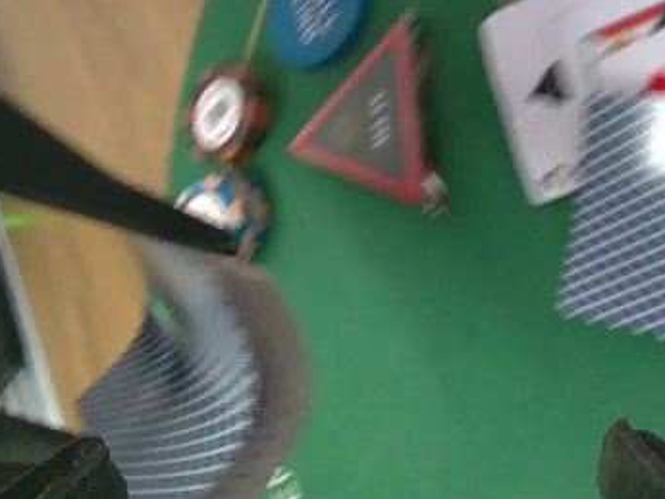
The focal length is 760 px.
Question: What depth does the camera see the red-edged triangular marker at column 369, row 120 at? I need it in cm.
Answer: Approximately 25.0 cm

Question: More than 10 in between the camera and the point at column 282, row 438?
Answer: Nope

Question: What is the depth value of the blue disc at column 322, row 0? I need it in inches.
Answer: Approximately 10.8 in

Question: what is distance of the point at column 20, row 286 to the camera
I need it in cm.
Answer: Approximately 41.9 cm

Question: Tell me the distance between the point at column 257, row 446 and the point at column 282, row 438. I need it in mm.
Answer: Approximately 5 mm

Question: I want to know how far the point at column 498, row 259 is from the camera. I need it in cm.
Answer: Approximately 22.9 cm

